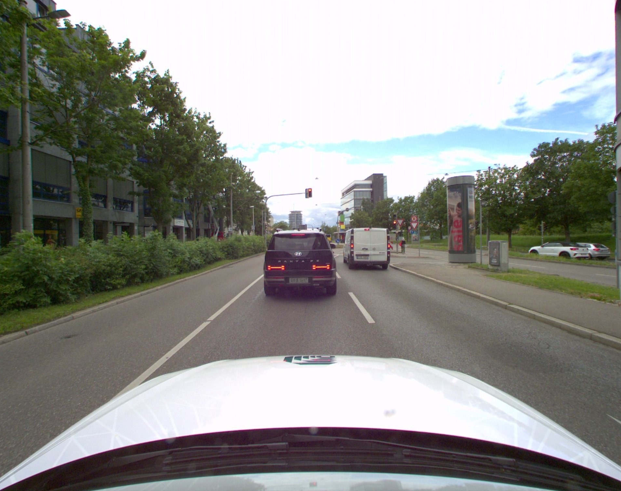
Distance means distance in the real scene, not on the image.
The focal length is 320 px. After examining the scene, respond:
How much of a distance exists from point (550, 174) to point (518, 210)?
493cm

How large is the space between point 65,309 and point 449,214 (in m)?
17.7

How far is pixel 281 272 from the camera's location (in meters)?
7.52

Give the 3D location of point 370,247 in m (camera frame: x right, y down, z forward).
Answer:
(2.72, 0.06, 14.38)

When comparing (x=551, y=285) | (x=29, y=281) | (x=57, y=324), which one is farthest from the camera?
(x=551, y=285)

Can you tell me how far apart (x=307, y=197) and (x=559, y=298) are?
1049 inches

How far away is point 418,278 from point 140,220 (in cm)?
3230

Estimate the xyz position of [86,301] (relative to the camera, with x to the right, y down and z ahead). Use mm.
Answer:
(-5513, 1358, 7705)

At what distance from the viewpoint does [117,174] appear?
760 inches

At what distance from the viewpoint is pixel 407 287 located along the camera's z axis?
9.48 meters

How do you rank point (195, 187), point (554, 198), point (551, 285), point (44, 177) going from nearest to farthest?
point (551, 285) < point (44, 177) < point (195, 187) < point (554, 198)

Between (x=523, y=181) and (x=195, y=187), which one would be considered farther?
(x=523, y=181)

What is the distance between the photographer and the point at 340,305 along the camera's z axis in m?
7.16

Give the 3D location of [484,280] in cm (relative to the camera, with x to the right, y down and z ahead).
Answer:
(544, 107, 1001)

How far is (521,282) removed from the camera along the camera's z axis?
956cm

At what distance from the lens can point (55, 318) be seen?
20.4 ft

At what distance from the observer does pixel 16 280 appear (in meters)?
6.24

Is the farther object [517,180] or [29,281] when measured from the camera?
[517,180]

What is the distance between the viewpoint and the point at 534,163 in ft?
127

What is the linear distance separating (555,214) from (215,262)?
37.2 m

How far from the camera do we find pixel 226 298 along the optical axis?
8132 mm

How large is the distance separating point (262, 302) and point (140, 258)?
5263mm

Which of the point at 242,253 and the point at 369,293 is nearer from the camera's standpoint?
the point at 369,293
